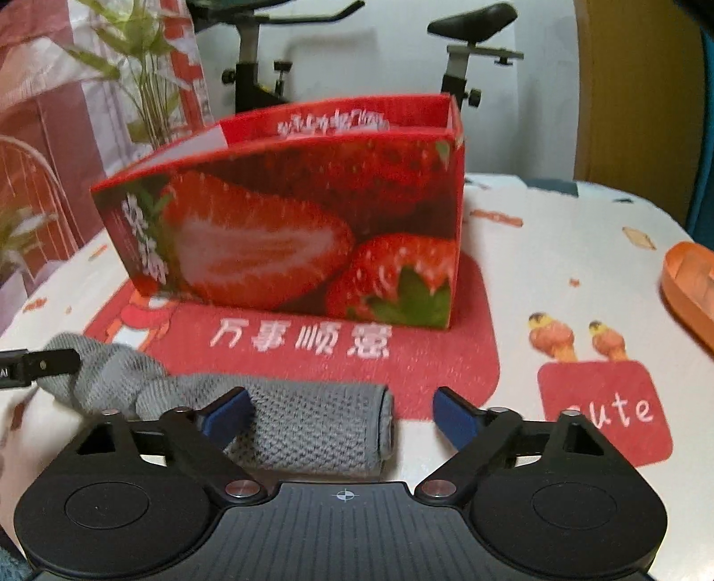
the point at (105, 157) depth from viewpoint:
48 centimetres
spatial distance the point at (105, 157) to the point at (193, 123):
29 centimetres
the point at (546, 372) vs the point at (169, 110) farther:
The point at (169, 110)
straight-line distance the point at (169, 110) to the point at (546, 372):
86 centimetres
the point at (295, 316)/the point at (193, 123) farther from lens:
The point at (193, 123)
